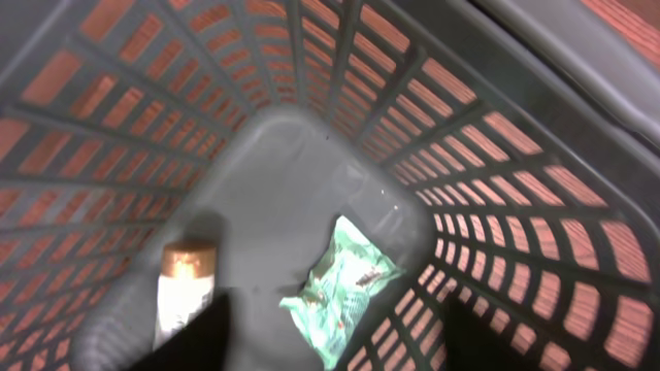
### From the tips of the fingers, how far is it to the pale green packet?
9.5 inches away.

